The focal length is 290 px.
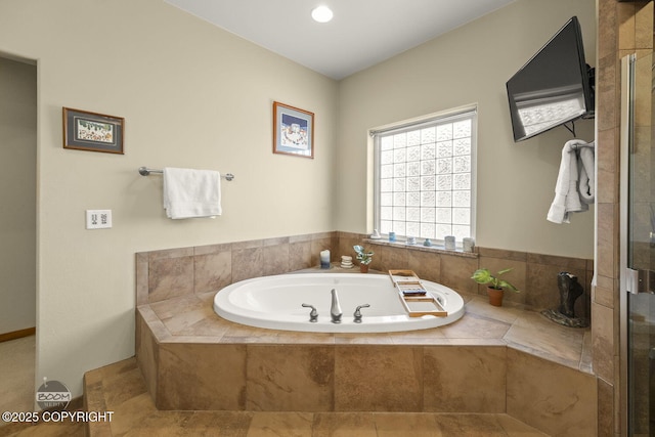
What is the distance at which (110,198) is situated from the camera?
6.00ft

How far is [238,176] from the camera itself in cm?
247

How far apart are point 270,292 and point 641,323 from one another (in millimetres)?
2153

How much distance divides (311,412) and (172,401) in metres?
0.72

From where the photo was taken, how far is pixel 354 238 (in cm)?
313

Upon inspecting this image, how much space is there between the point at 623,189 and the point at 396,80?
80.4 inches

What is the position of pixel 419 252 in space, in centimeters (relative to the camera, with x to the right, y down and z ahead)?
(83, 31, 258)

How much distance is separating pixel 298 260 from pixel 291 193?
2.24 ft

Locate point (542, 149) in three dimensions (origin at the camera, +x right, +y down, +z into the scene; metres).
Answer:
(1.45, -0.46, 1.91)

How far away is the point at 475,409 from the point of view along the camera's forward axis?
144 centimetres

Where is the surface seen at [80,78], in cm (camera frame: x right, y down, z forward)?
(-148, -84, 171)

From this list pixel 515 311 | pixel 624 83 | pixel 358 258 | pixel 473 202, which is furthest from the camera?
pixel 358 258

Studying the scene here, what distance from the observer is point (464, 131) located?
239 cm

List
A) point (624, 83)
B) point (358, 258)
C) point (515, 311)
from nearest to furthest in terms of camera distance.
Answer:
point (624, 83)
point (515, 311)
point (358, 258)

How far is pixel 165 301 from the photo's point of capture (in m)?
2.05

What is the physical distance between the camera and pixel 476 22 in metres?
2.20

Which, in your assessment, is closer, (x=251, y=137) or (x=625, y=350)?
(x=625, y=350)

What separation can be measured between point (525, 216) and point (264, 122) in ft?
7.36

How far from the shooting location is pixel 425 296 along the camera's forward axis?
204 cm

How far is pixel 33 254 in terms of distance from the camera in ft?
8.56

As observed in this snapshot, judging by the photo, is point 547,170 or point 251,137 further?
point 251,137

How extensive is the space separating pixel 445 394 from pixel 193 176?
2.09 m

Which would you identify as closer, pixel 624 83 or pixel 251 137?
pixel 624 83
